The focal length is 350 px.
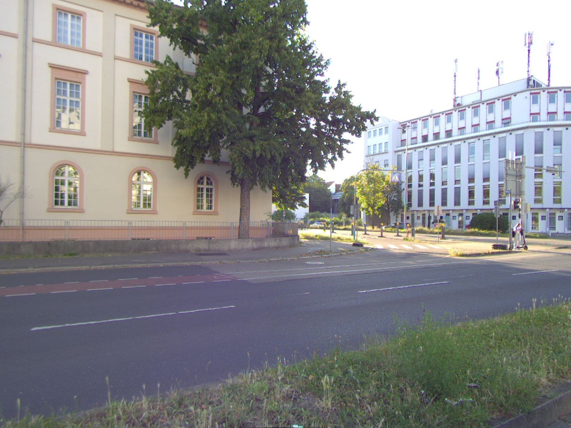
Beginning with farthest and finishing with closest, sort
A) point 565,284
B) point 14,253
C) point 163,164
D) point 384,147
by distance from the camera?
point 384,147 → point 163,164 → point 14,253 → point 565,284

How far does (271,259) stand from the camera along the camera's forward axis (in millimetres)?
14716

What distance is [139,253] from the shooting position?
14.6 m

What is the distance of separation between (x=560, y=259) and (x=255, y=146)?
13.5 meters

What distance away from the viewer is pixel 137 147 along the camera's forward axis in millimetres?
19160

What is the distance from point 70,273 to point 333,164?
13312 mm

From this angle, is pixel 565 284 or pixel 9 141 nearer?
pixel 565 284

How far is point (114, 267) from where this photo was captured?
11329 mm

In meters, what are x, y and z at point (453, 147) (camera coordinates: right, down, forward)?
(29.77, -11.26, 62.31)

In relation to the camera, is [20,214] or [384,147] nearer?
[20,214]

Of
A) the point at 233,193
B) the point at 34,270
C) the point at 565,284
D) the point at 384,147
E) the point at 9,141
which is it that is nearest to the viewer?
the point at 565,284

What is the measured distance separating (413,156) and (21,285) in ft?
228

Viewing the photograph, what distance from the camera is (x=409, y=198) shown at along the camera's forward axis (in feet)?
227

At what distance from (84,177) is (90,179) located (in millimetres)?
238

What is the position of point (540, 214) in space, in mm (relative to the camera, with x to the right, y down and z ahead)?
(38995, 137, 53971)

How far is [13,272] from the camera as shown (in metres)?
10.1

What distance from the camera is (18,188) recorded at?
16.4 m

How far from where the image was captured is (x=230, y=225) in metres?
21.6

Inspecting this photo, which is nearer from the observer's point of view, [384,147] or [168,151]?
[168,151]

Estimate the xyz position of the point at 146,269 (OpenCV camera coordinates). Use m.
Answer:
(-4.32, 1.67, 10.89)

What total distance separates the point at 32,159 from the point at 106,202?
12.0 ft

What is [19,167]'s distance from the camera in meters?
16.4

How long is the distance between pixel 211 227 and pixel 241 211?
303 cm
